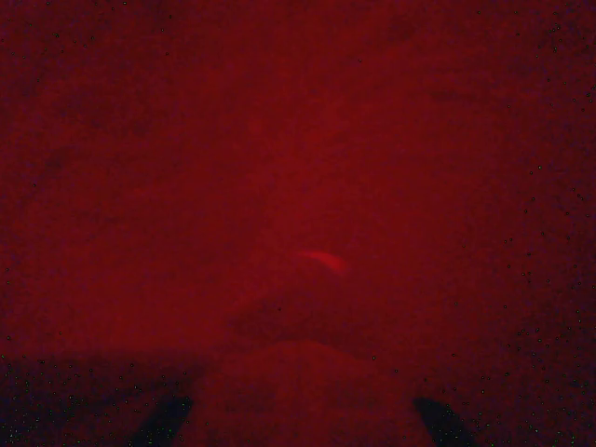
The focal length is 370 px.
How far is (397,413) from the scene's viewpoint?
2.14 inches

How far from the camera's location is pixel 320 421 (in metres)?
0.054

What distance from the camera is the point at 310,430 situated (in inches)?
2.11

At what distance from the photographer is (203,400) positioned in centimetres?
6.1

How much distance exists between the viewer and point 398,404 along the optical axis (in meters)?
0.054
